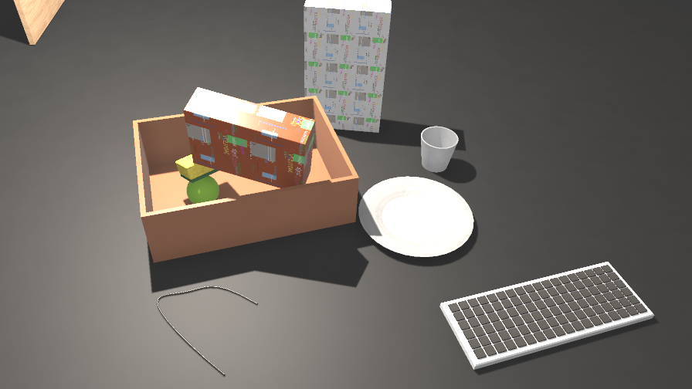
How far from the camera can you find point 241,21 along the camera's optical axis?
1806mm

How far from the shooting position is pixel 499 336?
3.076 feet

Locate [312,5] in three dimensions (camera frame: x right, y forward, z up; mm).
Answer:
(-71, 1183, 403)

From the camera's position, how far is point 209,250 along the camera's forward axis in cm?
106.6

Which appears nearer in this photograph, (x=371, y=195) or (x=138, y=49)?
(x=371, y=195)

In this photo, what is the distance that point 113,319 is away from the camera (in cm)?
94.5

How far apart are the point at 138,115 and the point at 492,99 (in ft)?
3.052

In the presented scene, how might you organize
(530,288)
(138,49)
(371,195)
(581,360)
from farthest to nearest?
(138,49)
(371,195)
(530,288)
(581,360)

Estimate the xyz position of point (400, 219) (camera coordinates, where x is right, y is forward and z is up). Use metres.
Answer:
(0.113, 1.151, -0.052)

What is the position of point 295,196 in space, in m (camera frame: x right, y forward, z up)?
(-0.095, 1.045, -0.004)

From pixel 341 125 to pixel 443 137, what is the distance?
0.256m

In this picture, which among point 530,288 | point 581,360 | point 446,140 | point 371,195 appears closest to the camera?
point 581,360

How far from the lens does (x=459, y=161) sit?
131.0cm

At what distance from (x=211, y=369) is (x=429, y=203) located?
1.845 ft

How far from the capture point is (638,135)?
4.668ft

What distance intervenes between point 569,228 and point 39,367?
101.1 centimetres

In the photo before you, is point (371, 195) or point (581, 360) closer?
point (581, 360)

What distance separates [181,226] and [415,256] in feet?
1.438

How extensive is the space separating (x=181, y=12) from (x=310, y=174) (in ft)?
3.047

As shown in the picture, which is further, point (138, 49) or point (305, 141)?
point (138, 49)

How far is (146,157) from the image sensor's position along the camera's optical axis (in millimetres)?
1227

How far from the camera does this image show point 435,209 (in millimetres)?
1178

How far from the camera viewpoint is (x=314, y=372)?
889mm
